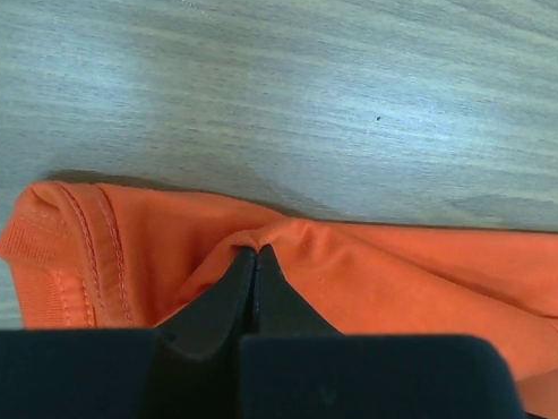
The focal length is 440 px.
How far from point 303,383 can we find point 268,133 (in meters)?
0.141

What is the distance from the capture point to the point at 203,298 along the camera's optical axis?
0.097m

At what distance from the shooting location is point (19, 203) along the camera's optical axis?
0.147 m

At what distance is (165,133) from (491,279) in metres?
0.157

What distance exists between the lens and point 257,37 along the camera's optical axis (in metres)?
0.156

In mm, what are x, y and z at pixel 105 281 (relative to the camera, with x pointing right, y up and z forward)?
(-61, -25, 154)

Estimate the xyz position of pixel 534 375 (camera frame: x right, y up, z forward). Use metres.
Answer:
(0.125, -0.081, 0.218)

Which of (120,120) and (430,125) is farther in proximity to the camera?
(430,125)

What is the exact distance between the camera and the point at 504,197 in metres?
0.198

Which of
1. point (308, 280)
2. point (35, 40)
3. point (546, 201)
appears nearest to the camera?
point (35, 40)

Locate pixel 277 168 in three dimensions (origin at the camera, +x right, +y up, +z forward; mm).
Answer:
(0, 16, 172)

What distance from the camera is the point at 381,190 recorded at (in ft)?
0.604

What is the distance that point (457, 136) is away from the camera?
0.605 ft

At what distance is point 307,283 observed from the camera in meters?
0.175

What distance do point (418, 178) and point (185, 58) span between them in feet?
0.344

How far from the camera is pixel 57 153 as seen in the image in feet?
0.502

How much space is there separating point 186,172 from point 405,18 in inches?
3.98

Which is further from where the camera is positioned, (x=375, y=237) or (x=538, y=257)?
(x=538, y=257)

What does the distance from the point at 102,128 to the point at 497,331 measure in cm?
18.2

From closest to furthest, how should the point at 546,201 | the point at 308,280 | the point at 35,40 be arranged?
the point at 35,40, the point at 308,280, the point at 546,201

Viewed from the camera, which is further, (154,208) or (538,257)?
(538,257)

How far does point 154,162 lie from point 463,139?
0.126m

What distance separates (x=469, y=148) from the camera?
0.614 ft
